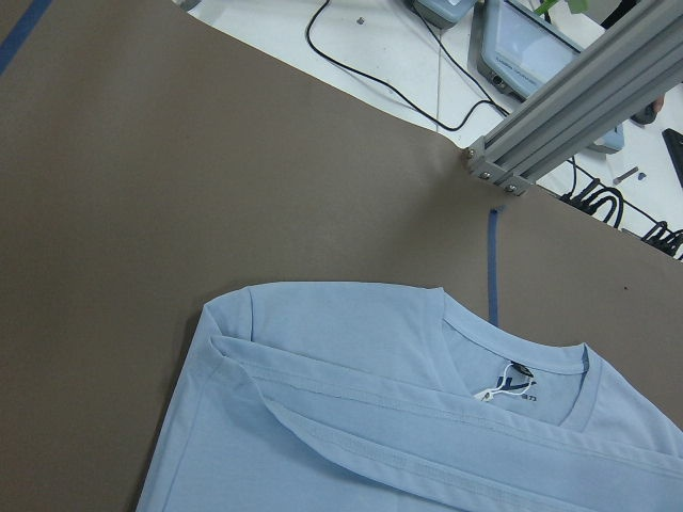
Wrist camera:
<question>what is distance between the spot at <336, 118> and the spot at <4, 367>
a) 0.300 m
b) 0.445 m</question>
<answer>a</answer>
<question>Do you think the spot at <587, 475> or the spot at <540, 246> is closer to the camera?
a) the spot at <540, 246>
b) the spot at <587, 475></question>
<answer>b</answer>
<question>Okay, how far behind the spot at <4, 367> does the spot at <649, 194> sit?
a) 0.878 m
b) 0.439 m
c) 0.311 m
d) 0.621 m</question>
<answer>d</answer>
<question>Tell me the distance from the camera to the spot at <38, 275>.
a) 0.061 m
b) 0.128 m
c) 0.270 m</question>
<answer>c</answer>
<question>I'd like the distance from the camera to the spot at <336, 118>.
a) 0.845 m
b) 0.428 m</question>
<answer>b</answer>
